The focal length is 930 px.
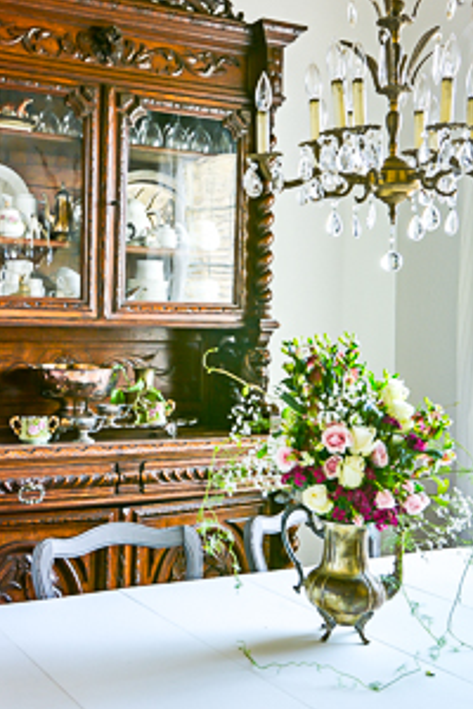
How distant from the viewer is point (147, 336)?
132 inches

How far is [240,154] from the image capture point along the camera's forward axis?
3.23 m

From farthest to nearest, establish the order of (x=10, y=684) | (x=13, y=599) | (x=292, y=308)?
(x=292, y=308), (x=13, y=599), (x=10, y=684)

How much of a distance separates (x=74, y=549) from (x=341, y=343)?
2.58 feet

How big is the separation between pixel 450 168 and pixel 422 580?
1.00 m

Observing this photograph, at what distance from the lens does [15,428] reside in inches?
111

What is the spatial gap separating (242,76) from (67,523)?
1.62 meters

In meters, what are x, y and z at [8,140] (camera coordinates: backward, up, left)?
(-2.81, 0.66, 0.70)

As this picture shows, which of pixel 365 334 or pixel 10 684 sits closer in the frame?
pixel 10 684

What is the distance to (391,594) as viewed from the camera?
1.86 metres

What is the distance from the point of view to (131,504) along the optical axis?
2.89 metres

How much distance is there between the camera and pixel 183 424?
3.22 meters

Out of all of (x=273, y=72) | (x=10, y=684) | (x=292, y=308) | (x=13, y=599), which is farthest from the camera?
(x=292, y=308)

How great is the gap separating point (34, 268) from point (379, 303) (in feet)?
5.68

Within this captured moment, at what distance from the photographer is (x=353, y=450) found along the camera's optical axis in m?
1.71

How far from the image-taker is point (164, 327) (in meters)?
3.22

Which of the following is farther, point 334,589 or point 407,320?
point 407,320

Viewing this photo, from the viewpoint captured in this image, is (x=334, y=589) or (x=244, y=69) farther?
(x=244, y=69)

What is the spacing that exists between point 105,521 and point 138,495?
132mm

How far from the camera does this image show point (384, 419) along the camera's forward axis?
5.77 feet

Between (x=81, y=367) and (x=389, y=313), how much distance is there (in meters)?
1.62

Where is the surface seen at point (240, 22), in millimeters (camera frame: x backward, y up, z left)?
(-3142, 1128, -10)

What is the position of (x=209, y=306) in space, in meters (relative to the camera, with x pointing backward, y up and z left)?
(-3.15, 0.17, 0.09)
